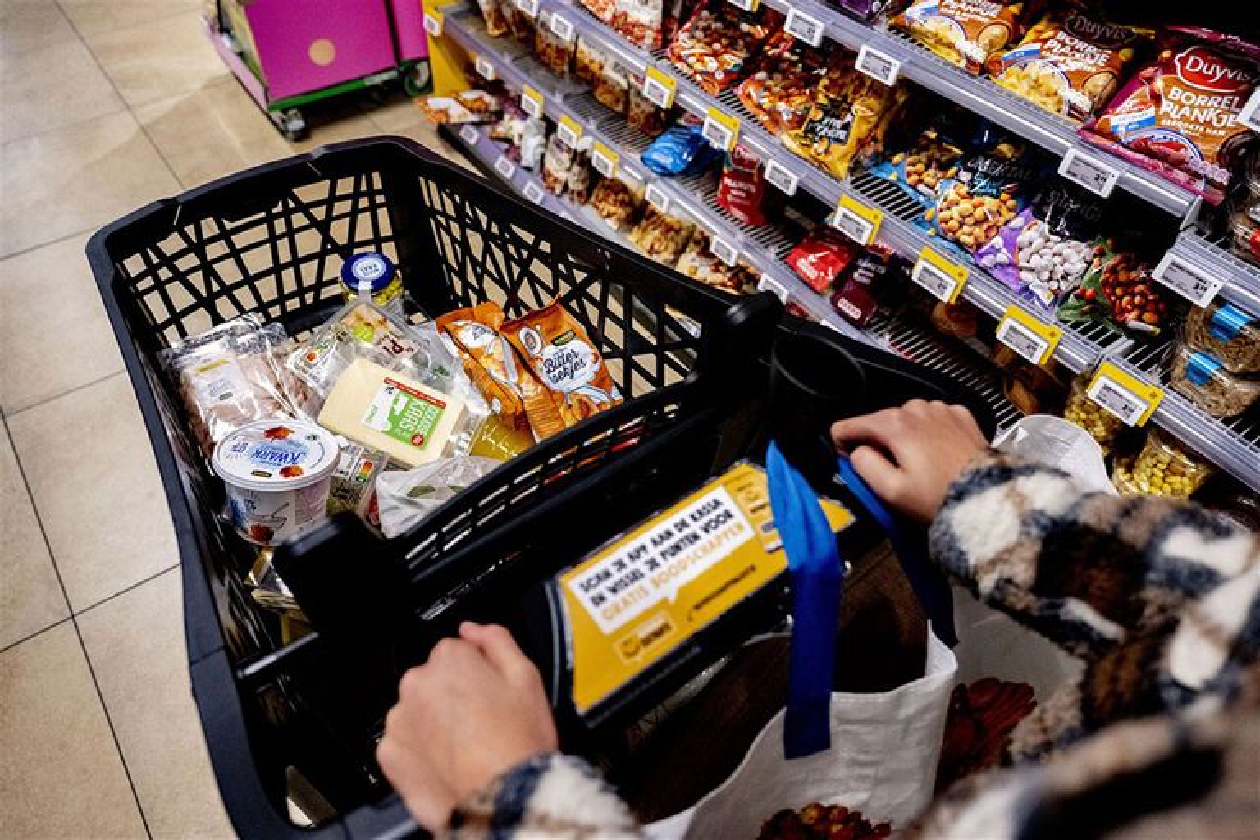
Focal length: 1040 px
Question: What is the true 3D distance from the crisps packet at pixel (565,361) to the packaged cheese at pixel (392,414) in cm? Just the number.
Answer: 17

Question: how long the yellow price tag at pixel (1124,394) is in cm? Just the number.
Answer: 8

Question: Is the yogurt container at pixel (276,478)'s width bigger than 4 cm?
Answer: Yes.

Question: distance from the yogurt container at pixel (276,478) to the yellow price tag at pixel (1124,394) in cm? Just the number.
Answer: 95

